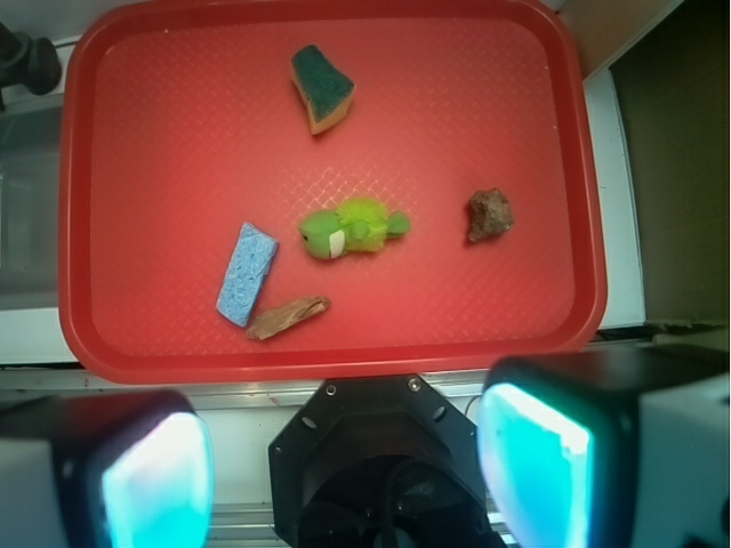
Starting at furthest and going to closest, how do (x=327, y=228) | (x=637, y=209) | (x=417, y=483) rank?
(x=637, y=209), (x=327, y=228), (x=417, y=483)

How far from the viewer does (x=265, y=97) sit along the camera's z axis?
290 mm

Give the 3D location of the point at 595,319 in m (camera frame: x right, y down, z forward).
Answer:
(0.187, 0.030, 0.275)

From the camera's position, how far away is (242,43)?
292 millimetres

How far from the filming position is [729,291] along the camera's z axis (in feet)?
0.71

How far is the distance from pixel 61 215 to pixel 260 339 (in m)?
0.18

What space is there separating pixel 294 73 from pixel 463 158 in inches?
5.57

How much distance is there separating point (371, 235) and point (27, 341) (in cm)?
28.6

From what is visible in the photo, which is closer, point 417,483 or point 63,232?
point 417,483

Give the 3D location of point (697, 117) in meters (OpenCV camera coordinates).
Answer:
(0.238, -0.111, 0.227)

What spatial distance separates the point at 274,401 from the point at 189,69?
0.883ft

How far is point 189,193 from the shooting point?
0.28 metres

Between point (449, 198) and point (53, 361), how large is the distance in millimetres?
336

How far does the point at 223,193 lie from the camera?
285 millimetres

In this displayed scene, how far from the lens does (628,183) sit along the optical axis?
0.968ft

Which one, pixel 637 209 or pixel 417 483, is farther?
pixel 637 209

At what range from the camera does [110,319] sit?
0.916 feet

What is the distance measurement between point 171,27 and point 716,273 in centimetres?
44.3

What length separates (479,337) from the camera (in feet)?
0.93

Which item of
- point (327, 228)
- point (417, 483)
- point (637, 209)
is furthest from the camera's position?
point (637, 209)

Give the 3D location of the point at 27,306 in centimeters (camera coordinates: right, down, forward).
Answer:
(-25.7, 2.2, 28.4)

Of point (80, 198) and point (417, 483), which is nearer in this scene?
point (417, 483)

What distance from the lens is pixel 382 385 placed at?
26.5cm
